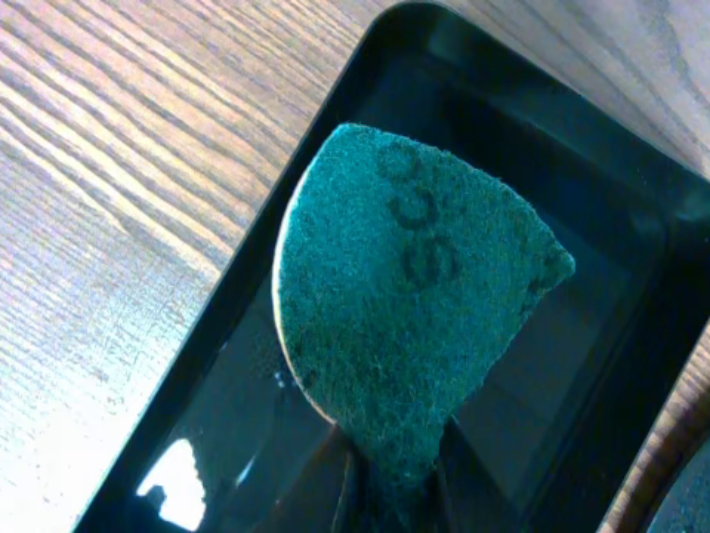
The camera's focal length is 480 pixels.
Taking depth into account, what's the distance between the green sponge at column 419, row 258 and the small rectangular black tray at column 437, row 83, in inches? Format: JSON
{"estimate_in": 6.6}
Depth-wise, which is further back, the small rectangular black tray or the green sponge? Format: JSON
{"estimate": "small rectangular black tray"}
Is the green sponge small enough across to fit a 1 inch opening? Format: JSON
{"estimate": false}
